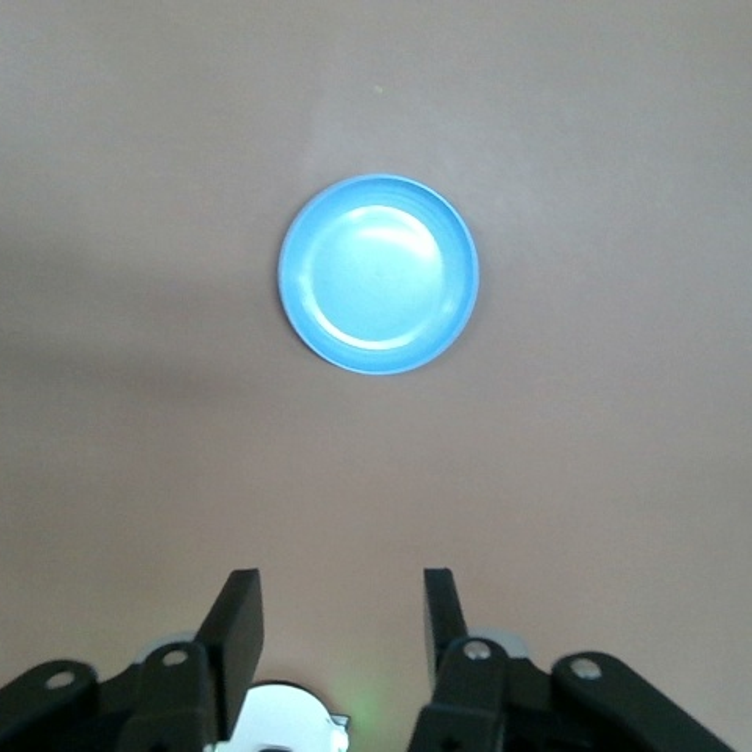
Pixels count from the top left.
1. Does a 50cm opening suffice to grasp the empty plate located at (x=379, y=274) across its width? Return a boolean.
true
